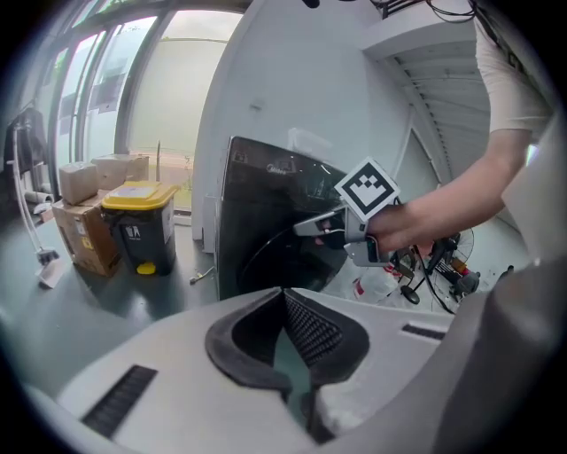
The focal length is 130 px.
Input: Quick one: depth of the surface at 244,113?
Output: Around 832 mm.
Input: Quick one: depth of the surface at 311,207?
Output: Around 380 mm.
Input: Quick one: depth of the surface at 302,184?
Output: Around 337 mm.
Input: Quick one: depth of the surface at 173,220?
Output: Around 835 mm.
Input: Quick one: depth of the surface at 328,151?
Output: Around 427 mm.
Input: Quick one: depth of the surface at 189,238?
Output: Around 1152 mm.
